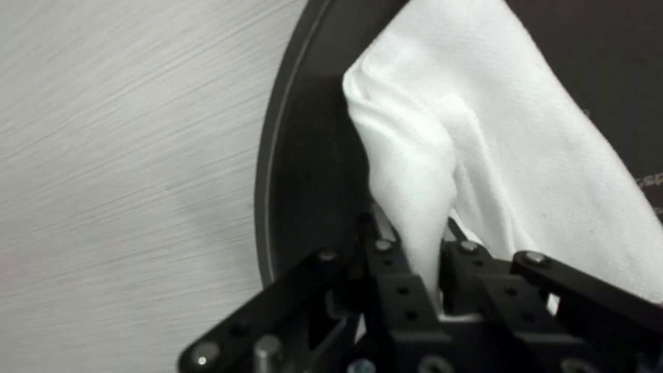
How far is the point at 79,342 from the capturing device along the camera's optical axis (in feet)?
1.16

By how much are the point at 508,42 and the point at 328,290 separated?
0.401 feet

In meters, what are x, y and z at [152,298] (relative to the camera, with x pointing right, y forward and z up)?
(-0.143, 0.299, -0.087)

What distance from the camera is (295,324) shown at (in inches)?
3.72

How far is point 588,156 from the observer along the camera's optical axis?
15.9 cm

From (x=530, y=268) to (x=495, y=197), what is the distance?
0.06 meters

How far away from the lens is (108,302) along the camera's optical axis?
0.32 meters

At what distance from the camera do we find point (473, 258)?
123 mm

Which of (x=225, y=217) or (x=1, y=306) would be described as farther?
(x=1, y=306)

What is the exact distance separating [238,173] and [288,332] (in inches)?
6.21

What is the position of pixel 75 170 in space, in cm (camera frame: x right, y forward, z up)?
(-19.0, 28.1, 1.3)

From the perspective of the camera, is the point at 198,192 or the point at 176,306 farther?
the point at 176,306

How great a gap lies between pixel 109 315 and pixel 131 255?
0.08 meters

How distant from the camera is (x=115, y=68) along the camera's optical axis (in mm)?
240

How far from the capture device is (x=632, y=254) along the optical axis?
16.2cm

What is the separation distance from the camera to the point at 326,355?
11.1cm

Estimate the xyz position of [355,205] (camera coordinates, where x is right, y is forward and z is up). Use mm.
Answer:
(12, 205, -9)

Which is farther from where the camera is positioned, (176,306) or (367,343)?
(176,306)

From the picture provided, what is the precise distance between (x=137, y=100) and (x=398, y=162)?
185 mm

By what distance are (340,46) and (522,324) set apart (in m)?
0.13

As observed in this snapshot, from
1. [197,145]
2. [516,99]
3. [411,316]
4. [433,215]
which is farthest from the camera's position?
[197,145]

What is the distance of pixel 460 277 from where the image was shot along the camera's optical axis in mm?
115

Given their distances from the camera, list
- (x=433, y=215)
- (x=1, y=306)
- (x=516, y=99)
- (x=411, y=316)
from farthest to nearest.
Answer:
(x=1, y=306)
(x=516, y=99)
(x=433, y=215)
(x=411, y=316)
